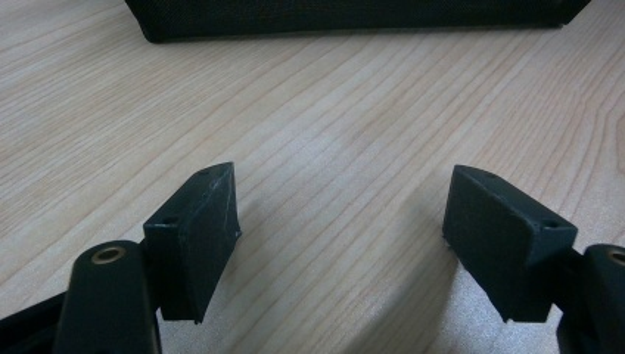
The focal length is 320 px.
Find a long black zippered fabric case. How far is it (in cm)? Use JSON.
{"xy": [354, 18], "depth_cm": 14.0}
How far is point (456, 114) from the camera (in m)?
0.127
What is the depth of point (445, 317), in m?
0.092
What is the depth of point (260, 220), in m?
0.105
